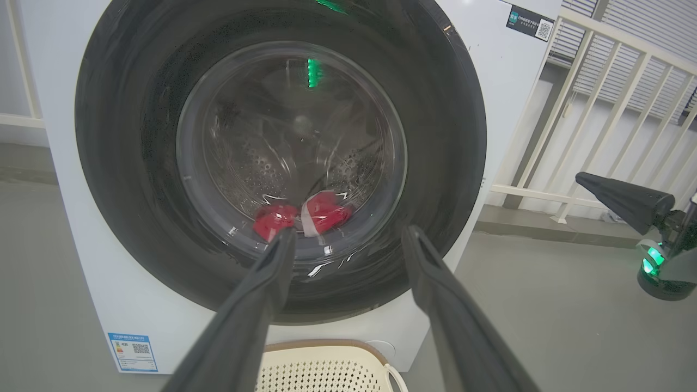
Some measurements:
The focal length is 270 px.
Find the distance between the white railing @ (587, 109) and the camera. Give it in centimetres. The camera is 126.5 centimetres from the white railing @ (587, 109).
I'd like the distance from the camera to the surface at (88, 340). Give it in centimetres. It's roughly 54.1 centimetres from the lens.
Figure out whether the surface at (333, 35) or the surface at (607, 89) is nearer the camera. Should be the surface at (333, 35).
